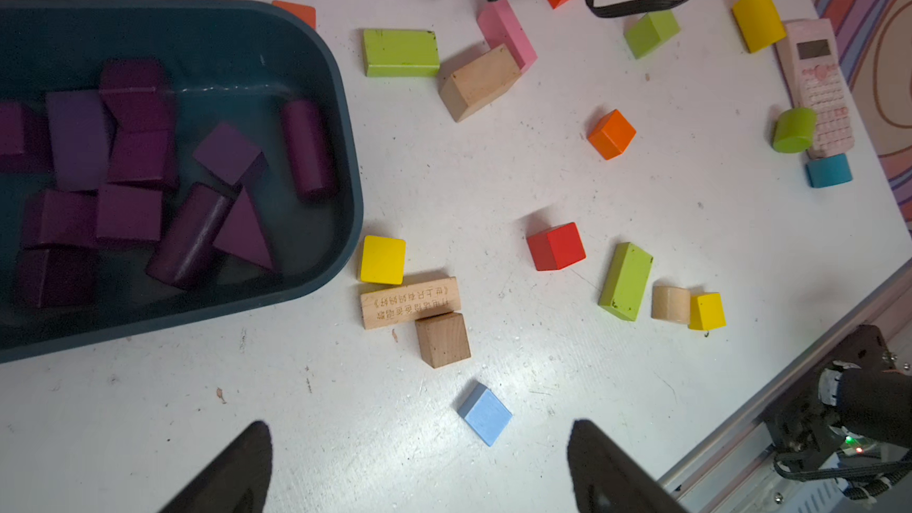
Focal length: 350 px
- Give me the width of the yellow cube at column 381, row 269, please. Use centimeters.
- Looks like 2.9 centimeters.
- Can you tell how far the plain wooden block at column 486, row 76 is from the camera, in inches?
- 11.1 inches.
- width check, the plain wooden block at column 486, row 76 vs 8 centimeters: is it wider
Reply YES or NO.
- NO.
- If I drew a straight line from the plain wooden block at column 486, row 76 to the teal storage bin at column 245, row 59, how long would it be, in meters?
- Best guess: 0.177 meters.
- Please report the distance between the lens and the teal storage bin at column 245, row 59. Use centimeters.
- That's 23.6 centimeters.
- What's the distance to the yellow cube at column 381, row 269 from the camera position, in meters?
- About 0.241 meters from the camera.
